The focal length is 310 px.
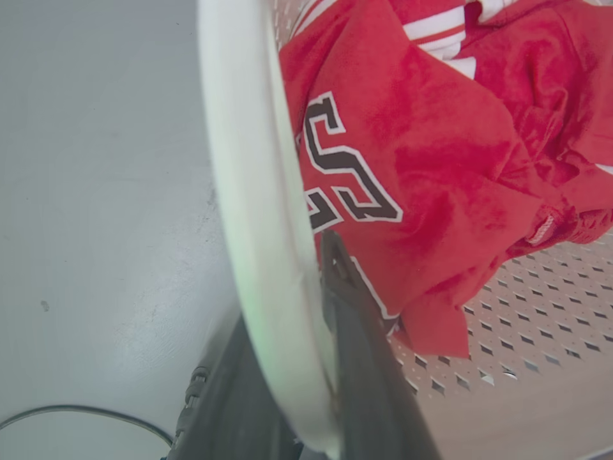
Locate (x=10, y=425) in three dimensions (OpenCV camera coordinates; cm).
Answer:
(-41.9, 27.7, 43.8)

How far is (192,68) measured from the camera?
0.383 m

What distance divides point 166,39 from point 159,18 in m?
0.026

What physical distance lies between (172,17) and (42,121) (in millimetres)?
201

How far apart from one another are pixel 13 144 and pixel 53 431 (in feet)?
1.311

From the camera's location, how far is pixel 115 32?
367 millimetres

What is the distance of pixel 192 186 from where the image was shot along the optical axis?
40.4 centimetres

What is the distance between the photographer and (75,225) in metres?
0.400

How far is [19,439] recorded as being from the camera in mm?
446

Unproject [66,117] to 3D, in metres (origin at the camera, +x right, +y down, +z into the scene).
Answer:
(-0.291, -0.137, 0.377)

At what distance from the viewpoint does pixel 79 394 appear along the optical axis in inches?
17.24

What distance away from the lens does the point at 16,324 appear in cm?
41.4

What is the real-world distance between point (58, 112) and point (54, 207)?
0.382 ft

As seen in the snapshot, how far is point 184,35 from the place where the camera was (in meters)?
0.374

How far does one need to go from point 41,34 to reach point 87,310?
34.5 centimetres

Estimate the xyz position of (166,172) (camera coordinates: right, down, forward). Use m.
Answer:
(-0.175, -0.073, 0.399)

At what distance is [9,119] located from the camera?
0.370 metres

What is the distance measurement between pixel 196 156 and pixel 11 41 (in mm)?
253
